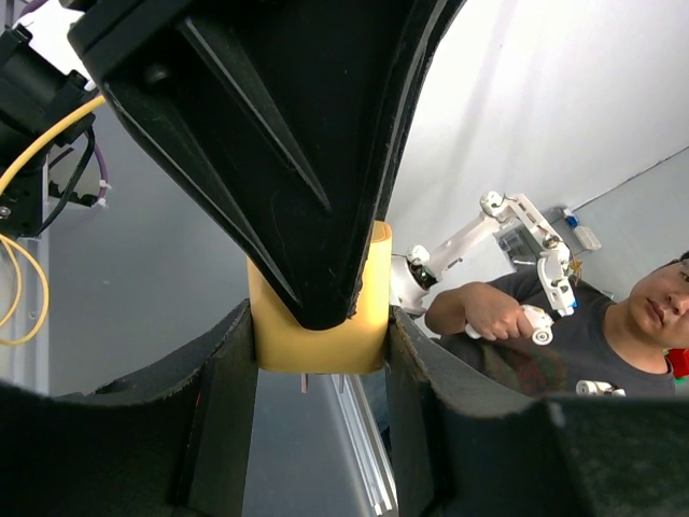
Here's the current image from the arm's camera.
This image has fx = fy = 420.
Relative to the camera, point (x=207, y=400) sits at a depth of 84 millimetres.
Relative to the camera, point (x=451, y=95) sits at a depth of 1145 millimetres.
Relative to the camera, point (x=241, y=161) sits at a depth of 95 millimetres.
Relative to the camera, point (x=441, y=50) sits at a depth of 999 millimetres.
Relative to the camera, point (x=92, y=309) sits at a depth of 430 millimetres.
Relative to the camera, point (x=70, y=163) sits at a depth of 495 millimetres.
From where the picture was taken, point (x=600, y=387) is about 732 millimetres away.
